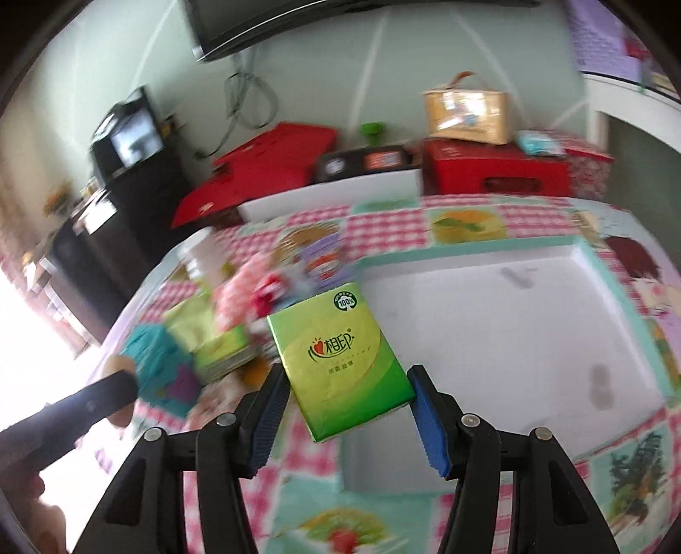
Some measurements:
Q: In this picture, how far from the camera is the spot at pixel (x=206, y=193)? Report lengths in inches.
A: Its depth is about 25.4 in.
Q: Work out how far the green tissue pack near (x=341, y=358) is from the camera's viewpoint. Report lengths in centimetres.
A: It's roughly 10.2 cm from the lens.
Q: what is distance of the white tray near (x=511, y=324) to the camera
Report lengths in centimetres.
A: Its depth is about 20.7 cm.
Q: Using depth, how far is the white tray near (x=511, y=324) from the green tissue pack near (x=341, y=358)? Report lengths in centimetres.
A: About 18.8 cm, straight-line.
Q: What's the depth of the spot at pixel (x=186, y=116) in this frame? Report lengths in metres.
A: The spot at pixel (x=186, y=116) sits about 0.638 m away.
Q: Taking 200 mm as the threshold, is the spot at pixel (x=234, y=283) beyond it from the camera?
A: yes
